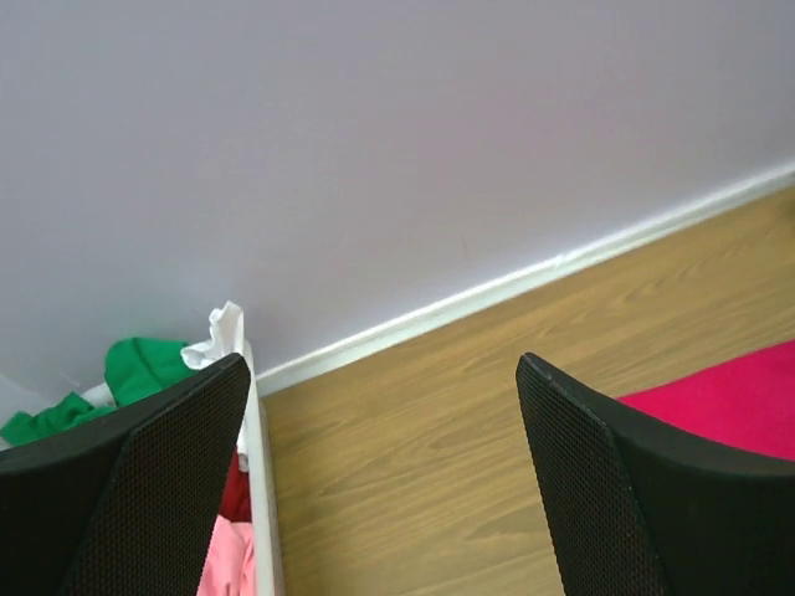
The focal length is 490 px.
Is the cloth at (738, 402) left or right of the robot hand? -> Right
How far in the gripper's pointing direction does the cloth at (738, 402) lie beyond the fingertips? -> 4.8 inches
